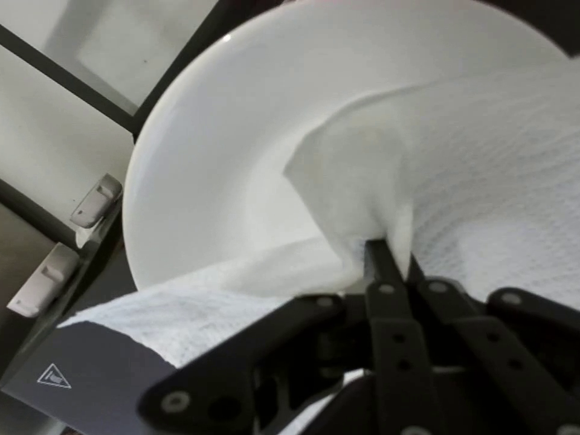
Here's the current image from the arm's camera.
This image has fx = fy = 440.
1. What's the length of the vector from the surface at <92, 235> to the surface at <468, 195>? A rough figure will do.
253 mm
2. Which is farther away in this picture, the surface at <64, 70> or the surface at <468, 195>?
The surface at <64, 70>
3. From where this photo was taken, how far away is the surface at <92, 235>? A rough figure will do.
313 mm
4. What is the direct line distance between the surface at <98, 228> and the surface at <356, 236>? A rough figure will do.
213 mm
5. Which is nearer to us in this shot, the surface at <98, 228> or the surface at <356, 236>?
The surface at <356, 236>
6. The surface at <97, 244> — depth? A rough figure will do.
254 mm
